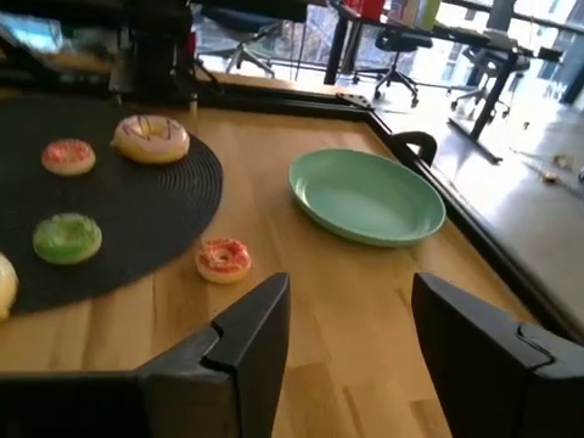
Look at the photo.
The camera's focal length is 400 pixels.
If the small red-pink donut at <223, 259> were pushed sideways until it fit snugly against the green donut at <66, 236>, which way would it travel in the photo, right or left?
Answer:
left
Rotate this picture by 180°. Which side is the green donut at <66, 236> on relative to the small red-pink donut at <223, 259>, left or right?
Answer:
right
